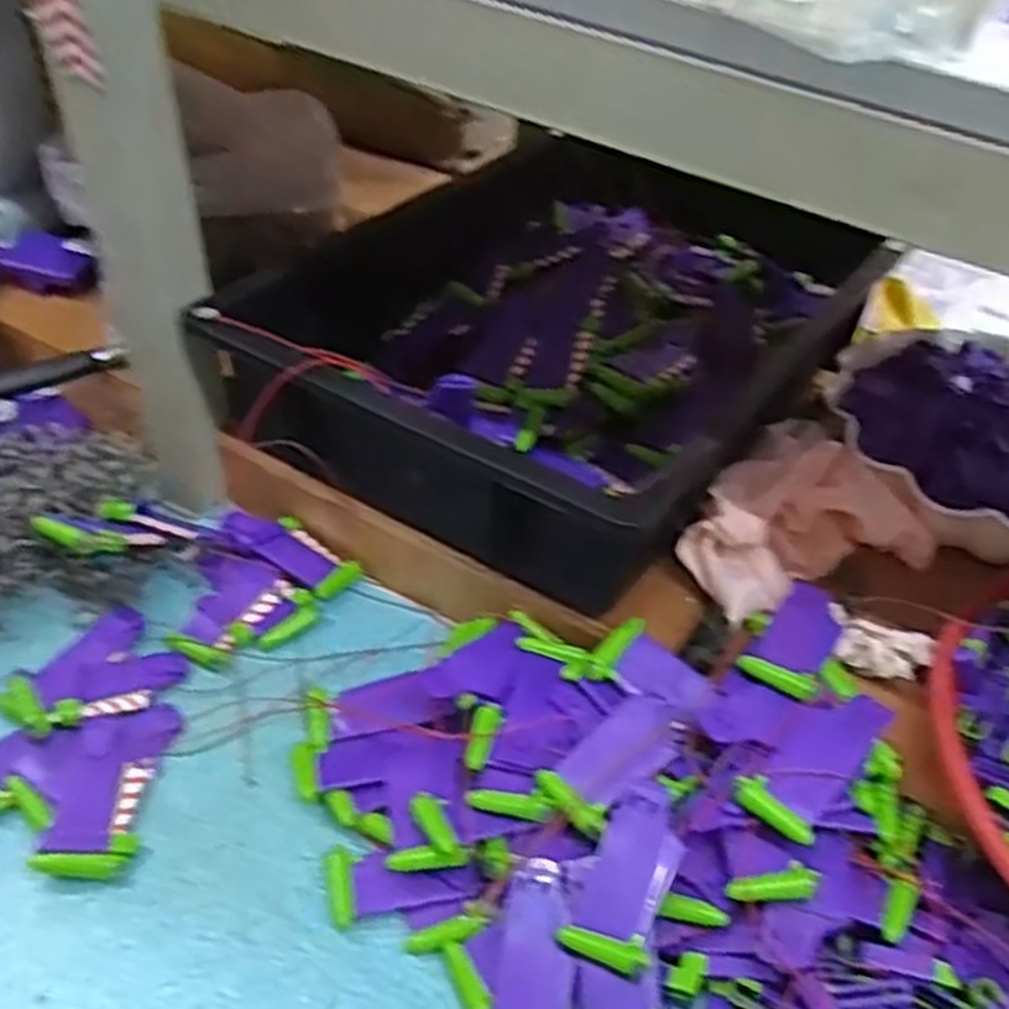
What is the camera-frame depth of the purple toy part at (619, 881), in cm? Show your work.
Opposite edges: (666, 792), (593, 963)
True span parallel to the image plane ≈ 8.8 cm
Span in the image = √((666 - 593)² + (963 - 792)²) = 186 px
Focal length ≈ 950 px
Distance = focal length × true span / span in the image = 950 × 8.8 / 186 = 44.9 cm
